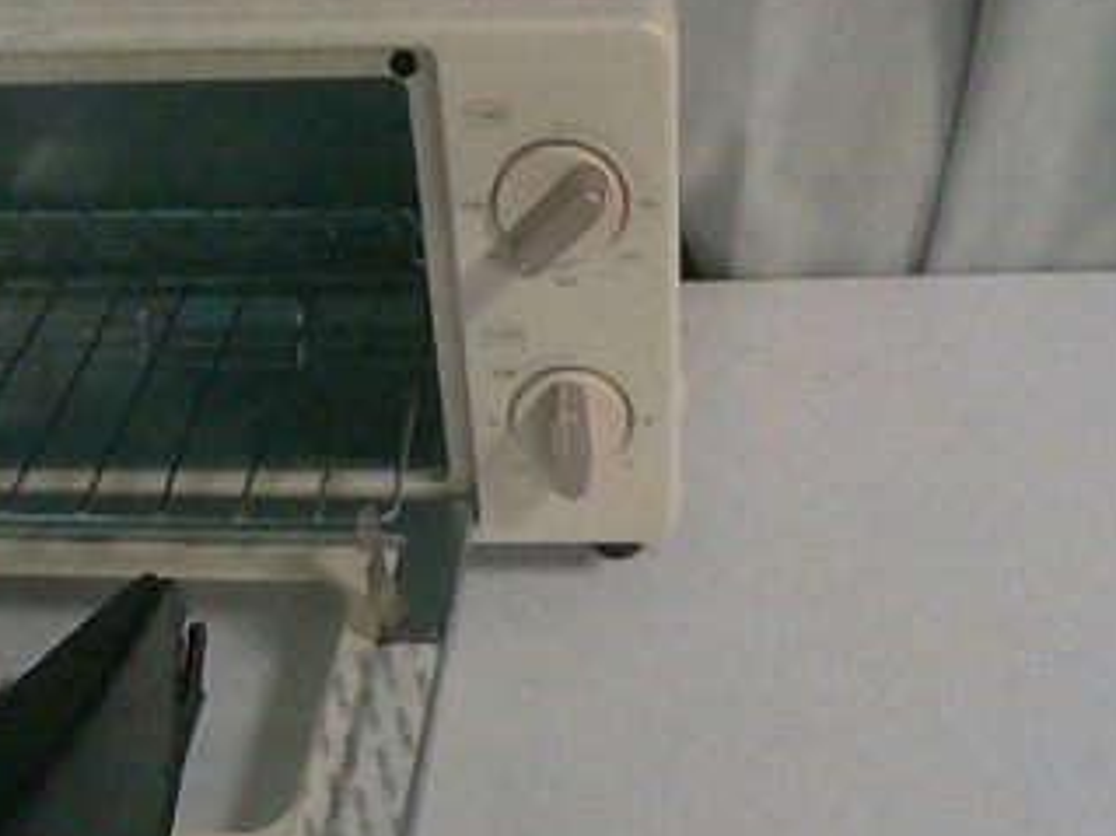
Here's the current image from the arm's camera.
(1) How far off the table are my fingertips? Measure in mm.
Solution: approx. 266 mm
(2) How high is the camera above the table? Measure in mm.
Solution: approx. 338 mm
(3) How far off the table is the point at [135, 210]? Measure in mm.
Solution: approx. 64 mm
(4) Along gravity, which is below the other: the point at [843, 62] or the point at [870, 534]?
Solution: the point at [870, 534]
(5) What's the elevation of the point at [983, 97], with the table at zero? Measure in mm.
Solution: approx. 94 mm
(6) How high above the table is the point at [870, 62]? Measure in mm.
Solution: approx. 107 mm
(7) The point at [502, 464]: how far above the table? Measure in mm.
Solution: approx. 64 mm
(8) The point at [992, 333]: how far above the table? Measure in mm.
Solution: approx. 0 mm
